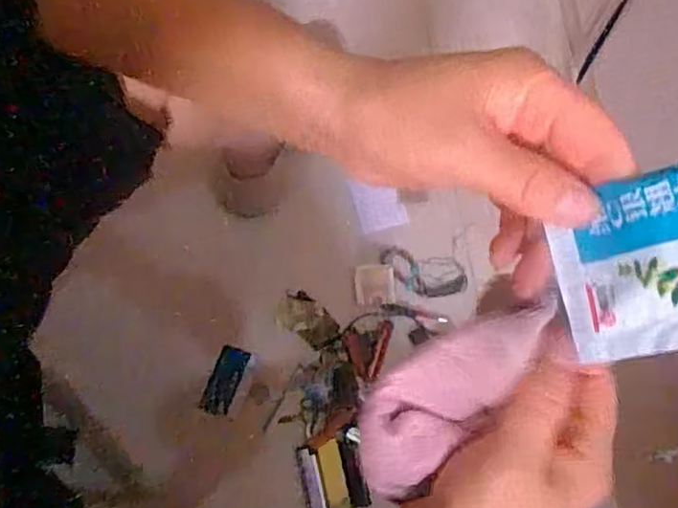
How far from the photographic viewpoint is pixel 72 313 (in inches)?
31.95

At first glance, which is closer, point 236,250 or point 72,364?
point 72,364

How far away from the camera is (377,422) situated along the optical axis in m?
0.250

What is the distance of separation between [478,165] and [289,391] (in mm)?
620

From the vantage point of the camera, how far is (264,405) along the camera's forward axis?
800mm

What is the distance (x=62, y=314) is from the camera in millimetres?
809

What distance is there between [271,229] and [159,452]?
1.044 ft

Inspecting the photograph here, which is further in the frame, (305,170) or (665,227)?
(305,170)

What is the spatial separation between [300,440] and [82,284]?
1.128 feet

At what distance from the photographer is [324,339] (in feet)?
2.705

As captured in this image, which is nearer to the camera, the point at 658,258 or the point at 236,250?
the point at 658,258

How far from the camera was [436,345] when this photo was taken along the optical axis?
0.836 ft

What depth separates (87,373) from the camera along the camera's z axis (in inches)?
31.02

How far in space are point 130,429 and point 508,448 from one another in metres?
0.636

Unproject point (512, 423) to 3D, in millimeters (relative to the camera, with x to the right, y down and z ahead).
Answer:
(68, 66, 247)

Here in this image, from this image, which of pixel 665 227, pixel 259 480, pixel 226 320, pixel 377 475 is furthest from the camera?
pixel 226 320

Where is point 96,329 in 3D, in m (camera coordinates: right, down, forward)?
(-0.307, 0.095, 0.810)

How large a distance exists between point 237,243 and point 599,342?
0.683m

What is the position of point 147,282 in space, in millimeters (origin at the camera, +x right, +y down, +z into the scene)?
(-255, 38, 849)

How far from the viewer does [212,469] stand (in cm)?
77.0

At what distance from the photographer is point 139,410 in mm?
786

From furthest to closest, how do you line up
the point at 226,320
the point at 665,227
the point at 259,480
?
the point at 226,320
the point at 259,480
the point at 665,227

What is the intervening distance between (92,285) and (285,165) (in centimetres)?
30.2
